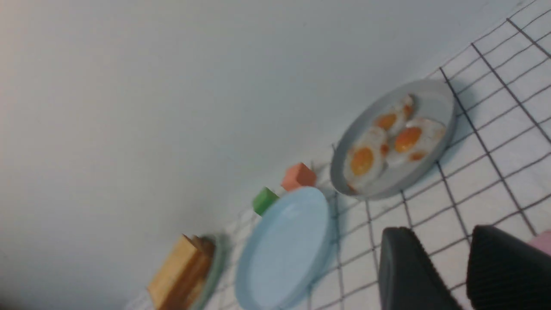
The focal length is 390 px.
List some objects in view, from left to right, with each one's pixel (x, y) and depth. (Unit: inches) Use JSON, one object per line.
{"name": "green block", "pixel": [266, 197], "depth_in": 24.4}
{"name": "light blue plate", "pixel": [289, 247], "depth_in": 21.4}
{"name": "orange block", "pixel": [298, 175], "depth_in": 23.2}
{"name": "fried egg", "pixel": [364, 162], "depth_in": 20.0}
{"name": "fried egg", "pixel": [392, 122], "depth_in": 20.4}
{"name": "fried egg", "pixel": [420, 136], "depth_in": 18.1}
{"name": "gray plate", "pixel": [434, 100], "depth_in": 19.3}

